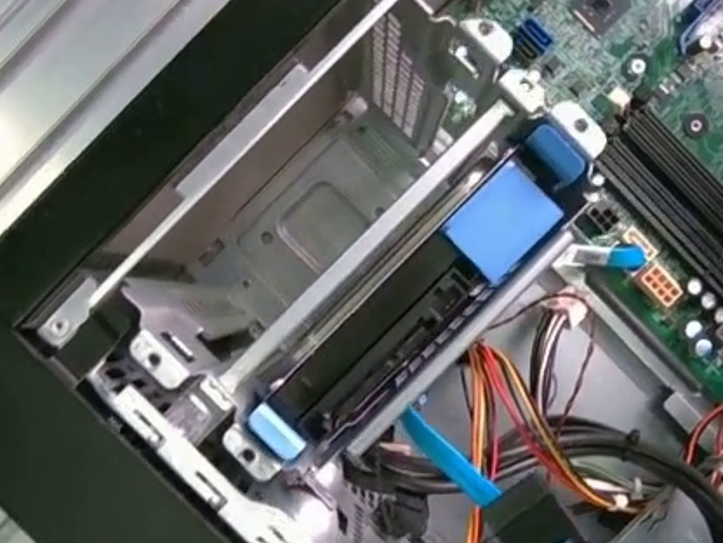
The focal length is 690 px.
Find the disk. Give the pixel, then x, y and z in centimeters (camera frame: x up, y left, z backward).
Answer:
[397, 340], at (-1.9, -1.0, -19.0)

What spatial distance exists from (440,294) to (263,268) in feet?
0.550

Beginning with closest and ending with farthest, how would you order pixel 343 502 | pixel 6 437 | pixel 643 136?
pixel 6 437 → pixel 343 502 → pixel 643 136

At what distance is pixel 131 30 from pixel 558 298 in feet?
0.812

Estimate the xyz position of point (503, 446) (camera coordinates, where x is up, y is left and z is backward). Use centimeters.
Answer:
(-7.3, -5.9, -28.1)

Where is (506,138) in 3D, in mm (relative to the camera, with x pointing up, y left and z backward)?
(37, -41, -195)

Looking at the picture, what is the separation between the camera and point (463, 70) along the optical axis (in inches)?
8.11

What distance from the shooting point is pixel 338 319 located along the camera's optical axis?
0.634ft

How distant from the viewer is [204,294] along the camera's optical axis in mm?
281

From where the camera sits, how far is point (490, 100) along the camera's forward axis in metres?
0.197

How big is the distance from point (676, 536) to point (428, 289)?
0.590 feet

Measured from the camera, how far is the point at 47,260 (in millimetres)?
170

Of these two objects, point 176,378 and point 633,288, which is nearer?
point 176,378

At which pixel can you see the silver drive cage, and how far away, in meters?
(310, 220), 0.343 meters

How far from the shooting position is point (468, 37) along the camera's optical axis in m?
0.188

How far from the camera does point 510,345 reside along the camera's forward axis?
12.99 inches

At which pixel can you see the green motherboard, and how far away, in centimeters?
(720,51), 32.9 centimeters

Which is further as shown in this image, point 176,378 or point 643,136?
point 643,136

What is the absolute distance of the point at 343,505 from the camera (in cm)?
25.2

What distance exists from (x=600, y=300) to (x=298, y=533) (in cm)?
21.4

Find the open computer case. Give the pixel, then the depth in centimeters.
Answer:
(25, 399), 17.0 centimeters
